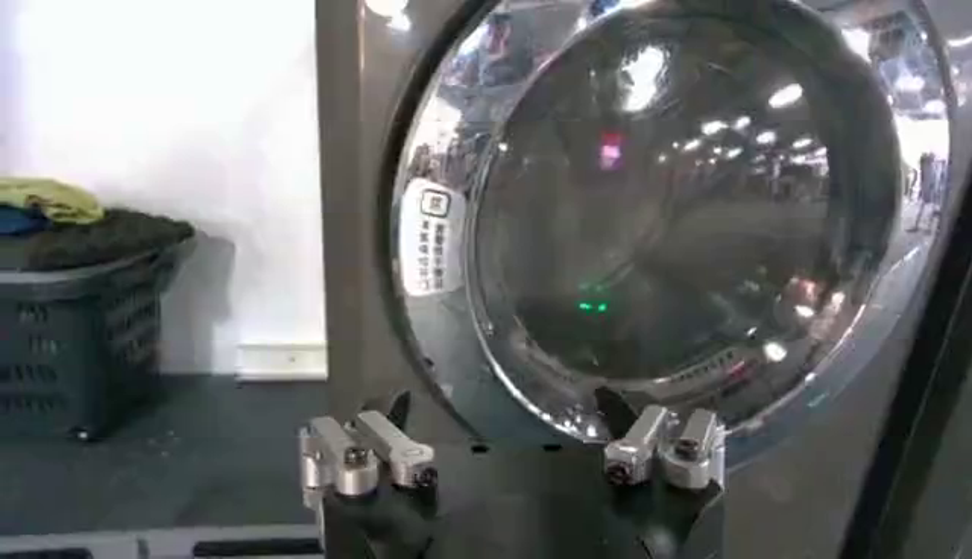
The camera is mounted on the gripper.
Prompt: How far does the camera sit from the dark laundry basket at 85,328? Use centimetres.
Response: roughly 87.2 cm

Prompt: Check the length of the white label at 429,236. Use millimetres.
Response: roughly 94 mm

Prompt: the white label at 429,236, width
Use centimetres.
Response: roughly 5.0 cm

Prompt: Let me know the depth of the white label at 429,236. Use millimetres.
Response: roughly 415 mm

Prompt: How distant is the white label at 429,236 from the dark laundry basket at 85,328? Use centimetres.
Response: roughly 80.8 cm

